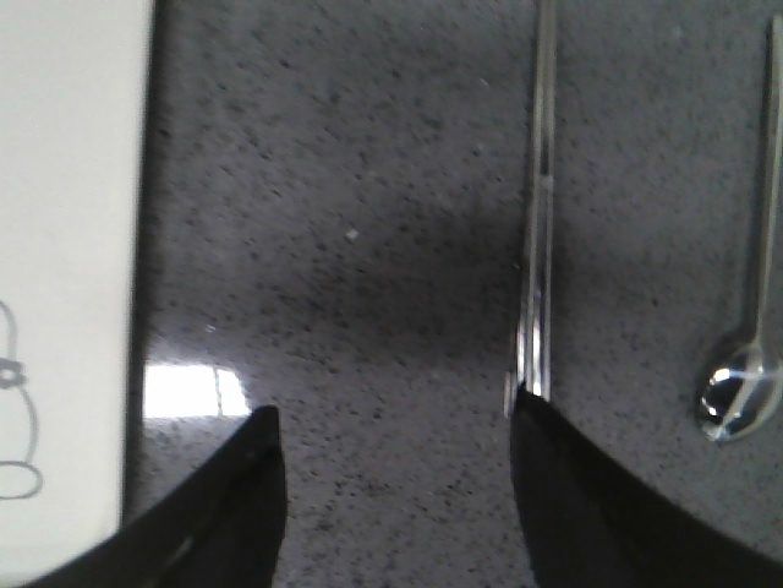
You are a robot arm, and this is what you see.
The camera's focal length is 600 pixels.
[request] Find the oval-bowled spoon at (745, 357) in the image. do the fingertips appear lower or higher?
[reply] lower
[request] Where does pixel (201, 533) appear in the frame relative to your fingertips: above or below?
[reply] below
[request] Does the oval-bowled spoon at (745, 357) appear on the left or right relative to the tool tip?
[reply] right
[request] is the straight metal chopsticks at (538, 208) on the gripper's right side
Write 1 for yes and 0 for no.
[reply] 1
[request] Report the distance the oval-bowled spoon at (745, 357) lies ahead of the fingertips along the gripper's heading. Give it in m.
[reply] 0.133 meters
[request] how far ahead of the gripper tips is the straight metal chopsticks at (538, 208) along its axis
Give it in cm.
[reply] 13.6 centimeters
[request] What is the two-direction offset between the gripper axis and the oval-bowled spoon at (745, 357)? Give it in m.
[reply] 0.148 meters to the right and 0.050 meters down
